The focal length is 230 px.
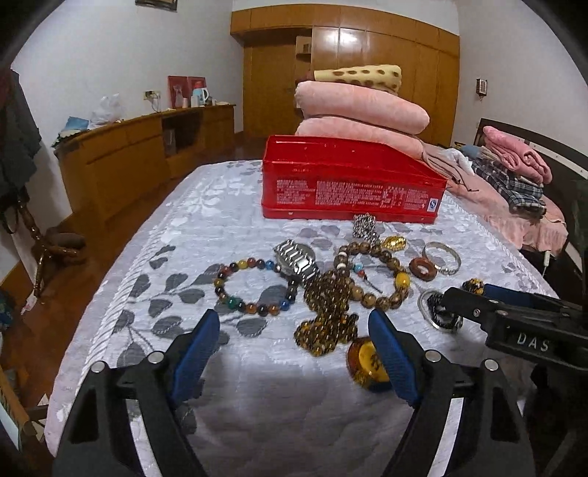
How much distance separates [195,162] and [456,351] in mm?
2294

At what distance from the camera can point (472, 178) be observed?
2.584ft

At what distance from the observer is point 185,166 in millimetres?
1794

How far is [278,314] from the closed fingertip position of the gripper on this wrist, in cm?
2.5

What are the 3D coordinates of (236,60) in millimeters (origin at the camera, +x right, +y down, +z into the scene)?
(-970, -3205, 2715)

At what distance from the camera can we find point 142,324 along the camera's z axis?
0.426ft

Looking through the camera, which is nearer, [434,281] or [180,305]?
[180,305]

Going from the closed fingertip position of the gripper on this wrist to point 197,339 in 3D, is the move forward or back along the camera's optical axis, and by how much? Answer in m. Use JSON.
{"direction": "back", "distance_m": 0.046}

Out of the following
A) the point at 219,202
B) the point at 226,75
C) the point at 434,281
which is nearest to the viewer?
the point at 434,281

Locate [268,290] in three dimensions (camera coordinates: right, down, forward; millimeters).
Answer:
(-20, 30, 169)

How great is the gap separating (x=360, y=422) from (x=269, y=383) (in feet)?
0.183

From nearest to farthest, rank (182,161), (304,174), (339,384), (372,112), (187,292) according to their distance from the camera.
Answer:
(339,384) → (187,292) → (304,174) → (372,112) → (182,161)

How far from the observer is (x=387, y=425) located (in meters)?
0.086

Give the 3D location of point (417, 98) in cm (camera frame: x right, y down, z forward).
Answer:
(181.0, -223.4, 239.4)

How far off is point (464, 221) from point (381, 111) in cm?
78.7

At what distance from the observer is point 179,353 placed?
7.2 centimetres

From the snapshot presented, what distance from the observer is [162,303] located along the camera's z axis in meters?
0.148

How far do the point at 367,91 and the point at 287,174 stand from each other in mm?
931

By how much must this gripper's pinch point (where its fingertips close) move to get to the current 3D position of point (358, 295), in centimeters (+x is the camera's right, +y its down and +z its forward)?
(4.7, -0.1, 2.9)

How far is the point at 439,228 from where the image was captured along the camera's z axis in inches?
10.57

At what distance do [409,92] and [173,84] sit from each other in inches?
123.15

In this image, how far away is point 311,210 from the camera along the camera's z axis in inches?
10.06

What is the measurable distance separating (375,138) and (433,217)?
80.8 centimetres

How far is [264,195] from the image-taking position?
249 millimetres

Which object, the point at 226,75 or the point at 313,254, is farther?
the point at 226,75

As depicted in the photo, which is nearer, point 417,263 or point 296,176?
point 417,263

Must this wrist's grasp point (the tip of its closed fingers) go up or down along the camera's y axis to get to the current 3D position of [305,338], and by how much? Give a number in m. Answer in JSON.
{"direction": "down", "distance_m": 0.019}
